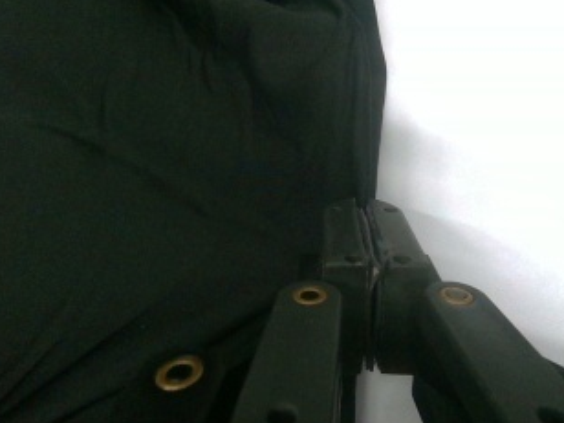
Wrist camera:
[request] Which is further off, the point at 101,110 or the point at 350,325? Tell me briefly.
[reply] That's the point at 101,110.
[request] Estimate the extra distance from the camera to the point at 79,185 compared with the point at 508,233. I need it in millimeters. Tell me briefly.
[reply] 46 millimeters, approximately.
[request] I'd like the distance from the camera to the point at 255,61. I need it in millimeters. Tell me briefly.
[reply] 152 millimeters.
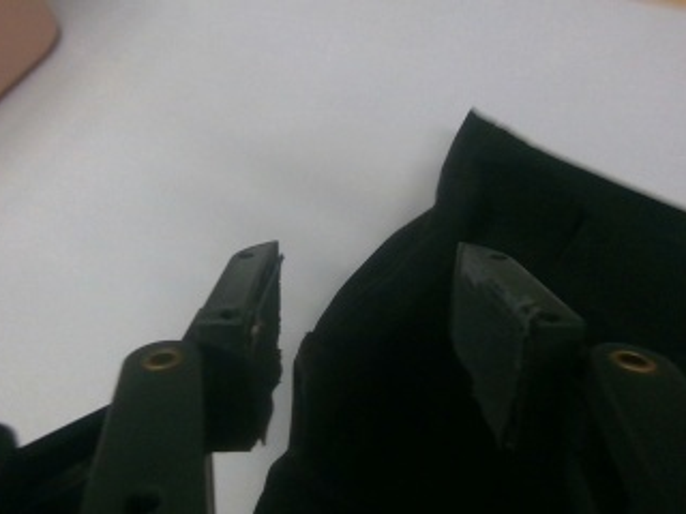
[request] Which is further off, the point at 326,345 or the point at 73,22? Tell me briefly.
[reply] That's the point at 73,22.
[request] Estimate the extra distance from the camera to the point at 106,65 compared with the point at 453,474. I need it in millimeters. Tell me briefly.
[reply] 121 millimeters, approximately.
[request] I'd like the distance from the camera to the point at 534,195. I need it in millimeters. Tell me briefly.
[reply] 167 millimeters.
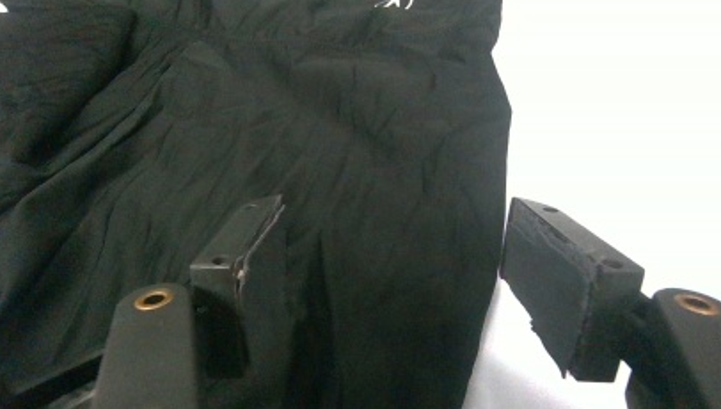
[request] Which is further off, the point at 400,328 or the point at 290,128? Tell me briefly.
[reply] That's the point at 290,128.
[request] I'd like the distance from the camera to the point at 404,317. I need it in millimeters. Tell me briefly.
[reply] 139 millimeters.
